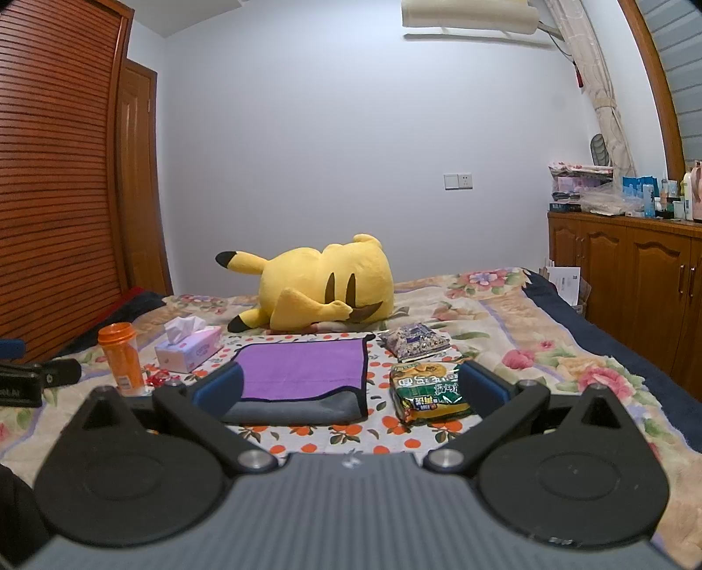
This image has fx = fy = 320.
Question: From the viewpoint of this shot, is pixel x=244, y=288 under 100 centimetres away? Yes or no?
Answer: no

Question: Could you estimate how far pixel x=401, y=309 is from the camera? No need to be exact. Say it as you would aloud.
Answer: ninety-four centimetres

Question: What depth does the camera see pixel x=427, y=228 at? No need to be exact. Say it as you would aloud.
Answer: one hundred eighty-nine centimetres

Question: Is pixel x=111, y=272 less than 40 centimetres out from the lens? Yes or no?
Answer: no

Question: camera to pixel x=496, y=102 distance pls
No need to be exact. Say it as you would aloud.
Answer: one hundred sixty-six centimetres

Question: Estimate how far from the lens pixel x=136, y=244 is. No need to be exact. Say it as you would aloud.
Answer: one hundred seventy-two centimetres

